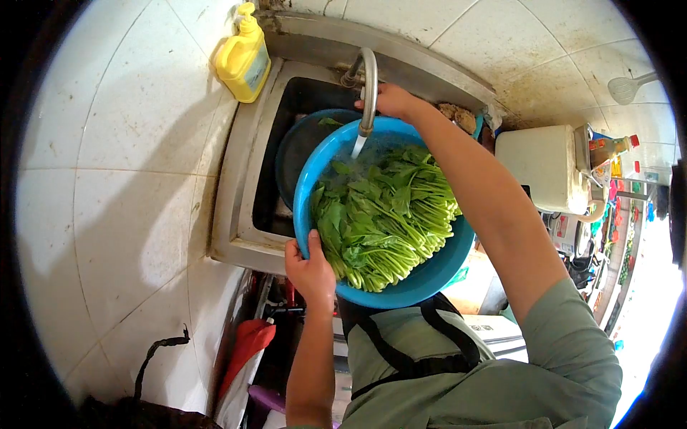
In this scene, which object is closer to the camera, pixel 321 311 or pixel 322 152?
pixel 321 311

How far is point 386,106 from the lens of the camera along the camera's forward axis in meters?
0.387

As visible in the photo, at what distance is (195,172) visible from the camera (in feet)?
1.132

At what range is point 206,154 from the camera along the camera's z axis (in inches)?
14.65

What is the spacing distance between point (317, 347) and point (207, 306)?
39.1cm

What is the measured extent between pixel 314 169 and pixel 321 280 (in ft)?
0.659

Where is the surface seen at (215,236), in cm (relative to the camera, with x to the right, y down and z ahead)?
(-33.5, 5.1, 46.8)

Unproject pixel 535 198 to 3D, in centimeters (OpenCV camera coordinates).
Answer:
(50.3, -4.7, 44.5)

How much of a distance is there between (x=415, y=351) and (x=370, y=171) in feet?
1.177

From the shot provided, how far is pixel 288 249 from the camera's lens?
1.255ft

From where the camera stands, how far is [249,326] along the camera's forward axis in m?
0.754

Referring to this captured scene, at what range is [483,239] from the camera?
262 mm

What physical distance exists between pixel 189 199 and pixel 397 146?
0.449 metres

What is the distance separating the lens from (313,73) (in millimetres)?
470

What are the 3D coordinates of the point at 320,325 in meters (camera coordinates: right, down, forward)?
(-0.054, 0.194, 0.350)

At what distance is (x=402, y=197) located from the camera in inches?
15.73

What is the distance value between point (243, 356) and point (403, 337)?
626 mm

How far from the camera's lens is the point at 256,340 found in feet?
2.219

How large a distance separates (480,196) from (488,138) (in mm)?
468
